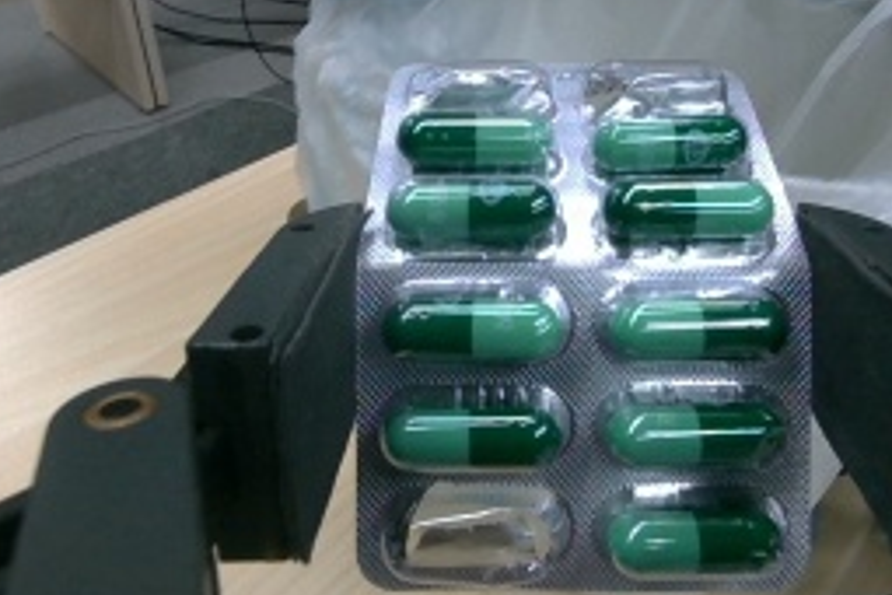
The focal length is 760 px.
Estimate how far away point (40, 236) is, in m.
1.37
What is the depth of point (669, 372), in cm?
8.7
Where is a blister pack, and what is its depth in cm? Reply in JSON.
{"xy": [585, 278], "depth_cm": 8.8}
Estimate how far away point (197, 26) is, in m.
1.92
